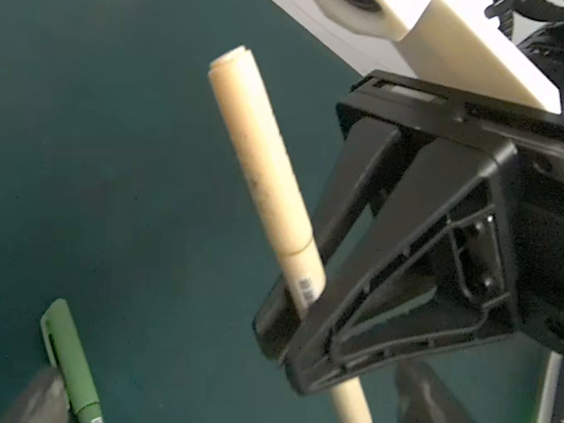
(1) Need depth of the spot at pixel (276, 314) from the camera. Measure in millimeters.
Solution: 182 mm.
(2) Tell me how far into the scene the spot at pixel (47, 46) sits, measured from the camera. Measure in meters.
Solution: 0.457 m.
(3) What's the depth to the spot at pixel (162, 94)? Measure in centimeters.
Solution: 49.4 cm.
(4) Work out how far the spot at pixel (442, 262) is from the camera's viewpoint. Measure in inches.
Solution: 7.5 in.
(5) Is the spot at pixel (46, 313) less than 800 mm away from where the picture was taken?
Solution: Yes.
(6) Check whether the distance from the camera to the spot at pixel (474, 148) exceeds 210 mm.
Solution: No.
